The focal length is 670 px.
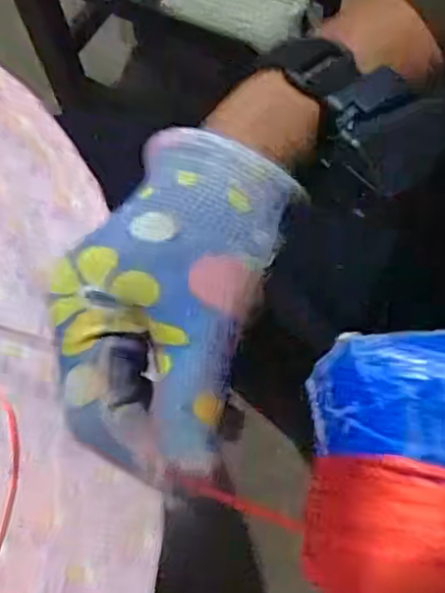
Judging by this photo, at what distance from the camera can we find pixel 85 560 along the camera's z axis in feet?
1.189

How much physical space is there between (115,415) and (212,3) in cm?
42.8

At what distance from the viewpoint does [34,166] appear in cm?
45.5

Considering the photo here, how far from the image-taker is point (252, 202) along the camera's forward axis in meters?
0.237

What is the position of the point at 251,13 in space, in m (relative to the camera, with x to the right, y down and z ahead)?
(0.024, -0.224, 0.542)

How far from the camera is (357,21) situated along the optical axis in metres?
0.271

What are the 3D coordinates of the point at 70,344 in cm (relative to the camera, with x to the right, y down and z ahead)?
(-4.9, 1.6, 22.0)

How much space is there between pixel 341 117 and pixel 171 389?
0.117 meters

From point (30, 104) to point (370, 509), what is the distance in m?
0.396

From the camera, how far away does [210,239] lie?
23.1 centimetres

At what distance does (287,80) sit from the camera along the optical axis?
0.260 m

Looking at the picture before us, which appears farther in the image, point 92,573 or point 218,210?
point 92,573

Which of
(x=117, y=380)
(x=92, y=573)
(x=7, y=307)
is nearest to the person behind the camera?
(x=117, y=380)

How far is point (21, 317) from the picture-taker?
419 mm

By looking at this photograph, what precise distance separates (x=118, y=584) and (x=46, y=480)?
69 millimetres

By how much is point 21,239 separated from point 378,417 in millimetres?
327

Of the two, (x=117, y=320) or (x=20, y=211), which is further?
(x=20, y=211)

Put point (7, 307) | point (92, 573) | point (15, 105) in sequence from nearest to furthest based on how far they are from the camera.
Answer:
point (92, 573), point (7, 307), point (15, 105)

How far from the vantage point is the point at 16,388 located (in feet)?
1.295

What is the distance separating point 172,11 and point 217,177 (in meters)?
0.377

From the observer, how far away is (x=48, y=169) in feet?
1.492

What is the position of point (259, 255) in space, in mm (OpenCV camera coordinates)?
(13, -14, 235)
